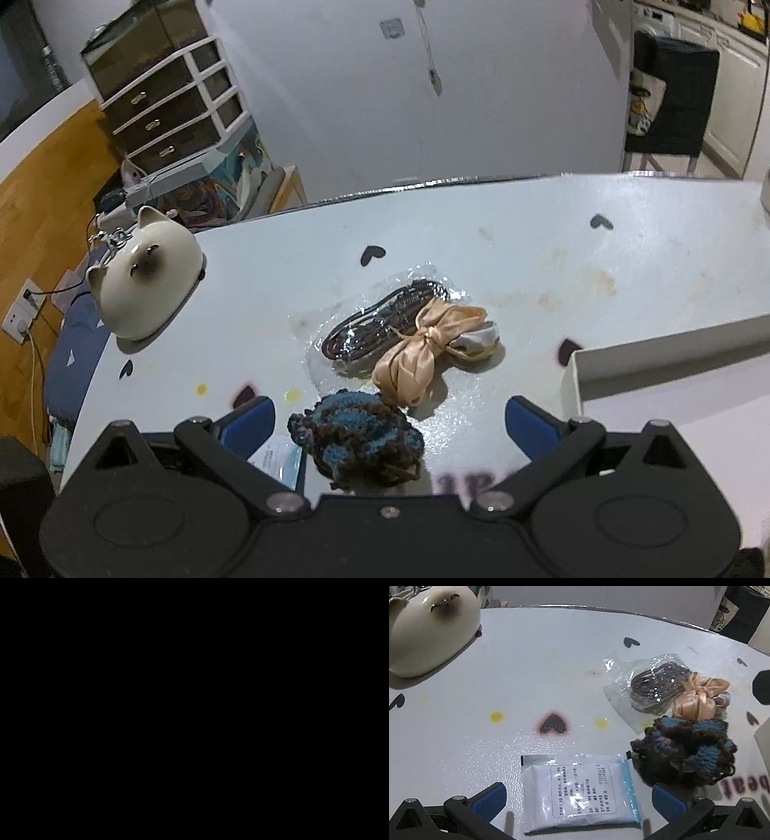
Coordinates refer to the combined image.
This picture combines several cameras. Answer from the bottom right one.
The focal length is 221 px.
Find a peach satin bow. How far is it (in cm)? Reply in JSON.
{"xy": [696, 695], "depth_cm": 22.2}
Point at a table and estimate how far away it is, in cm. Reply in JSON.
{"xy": [550, 665], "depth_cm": 27.5}
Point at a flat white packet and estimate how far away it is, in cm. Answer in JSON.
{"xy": [580, 796], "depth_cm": 17.4}
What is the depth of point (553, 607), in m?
0.38
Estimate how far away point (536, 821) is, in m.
0.16
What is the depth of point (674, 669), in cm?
26.9
